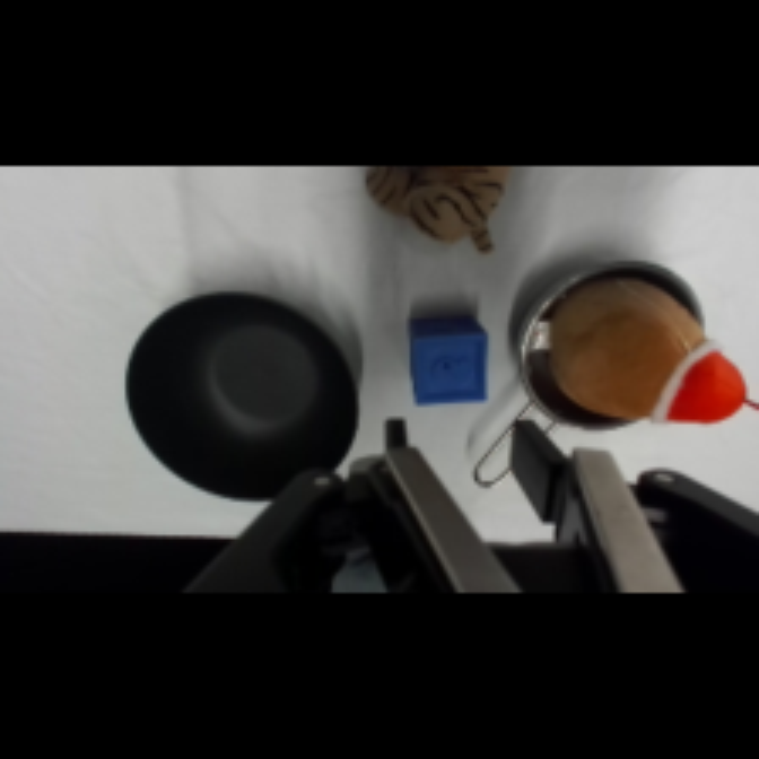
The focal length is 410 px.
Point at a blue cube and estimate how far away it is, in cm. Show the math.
Position in the image: (448, 357)
Endpoints: (411, 359), (486, 359)
Span in the image = 486 − 411 = 75 px
True span ≈ 5.7 cm
Distance from the camera = focal length × true span / span in the image = 410 × 5.7 / 75 = 31.2 cm
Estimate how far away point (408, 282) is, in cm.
33.8
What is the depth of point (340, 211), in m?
0.318
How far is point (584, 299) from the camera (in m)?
0.302
